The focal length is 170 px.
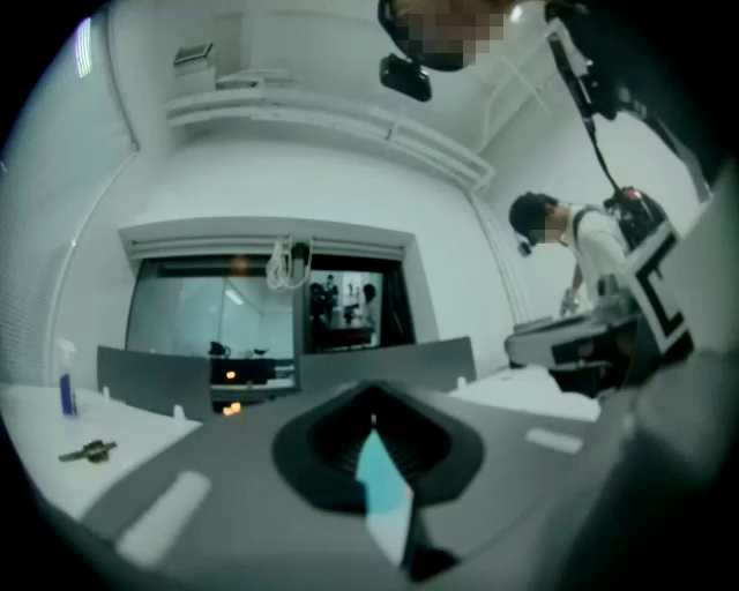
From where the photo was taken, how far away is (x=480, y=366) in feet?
3.385

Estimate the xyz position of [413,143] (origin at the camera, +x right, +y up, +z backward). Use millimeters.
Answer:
(403, 1473, -1329)

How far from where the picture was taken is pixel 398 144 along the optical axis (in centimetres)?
133.9

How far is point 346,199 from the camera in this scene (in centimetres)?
109.9

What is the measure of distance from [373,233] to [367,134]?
3.337 feet

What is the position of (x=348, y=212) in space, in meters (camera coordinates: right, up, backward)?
(-0.154, 0.541, -1.054)

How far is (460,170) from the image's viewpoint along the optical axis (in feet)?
5.342

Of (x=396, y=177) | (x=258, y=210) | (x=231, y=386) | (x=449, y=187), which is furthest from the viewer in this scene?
(x=449, y=187)

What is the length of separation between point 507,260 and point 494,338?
36.74 inches

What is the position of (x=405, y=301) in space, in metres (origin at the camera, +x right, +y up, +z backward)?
(0.254, -0.041, -1.284)

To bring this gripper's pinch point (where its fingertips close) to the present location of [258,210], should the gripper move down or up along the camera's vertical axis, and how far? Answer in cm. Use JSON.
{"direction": "up", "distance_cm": 55.1}

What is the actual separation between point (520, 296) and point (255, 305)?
2.424 meters

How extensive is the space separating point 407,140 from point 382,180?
532 mm

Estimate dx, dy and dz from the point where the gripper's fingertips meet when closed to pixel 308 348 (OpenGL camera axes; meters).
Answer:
(-0.375, -0.247, -0.845)

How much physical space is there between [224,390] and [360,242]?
1.610 meters

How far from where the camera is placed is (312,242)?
106.5 cm

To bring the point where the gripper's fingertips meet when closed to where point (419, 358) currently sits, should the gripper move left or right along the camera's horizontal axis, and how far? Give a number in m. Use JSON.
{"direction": "right", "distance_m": 0.193}

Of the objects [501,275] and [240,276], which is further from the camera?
[501,275]

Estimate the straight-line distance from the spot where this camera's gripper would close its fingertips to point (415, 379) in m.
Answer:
0.646

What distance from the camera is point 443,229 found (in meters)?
1.385

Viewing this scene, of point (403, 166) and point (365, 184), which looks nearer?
point (365, 184)

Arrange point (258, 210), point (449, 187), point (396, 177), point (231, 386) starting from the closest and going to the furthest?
point (258, 210), point (231, 386), point (396, 177), point (449, 187)

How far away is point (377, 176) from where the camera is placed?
1326 mm

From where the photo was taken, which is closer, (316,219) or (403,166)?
(316,219)

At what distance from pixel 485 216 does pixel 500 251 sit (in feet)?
1.575

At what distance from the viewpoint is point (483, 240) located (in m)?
1.635

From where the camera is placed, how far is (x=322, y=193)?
104.6 centimetres
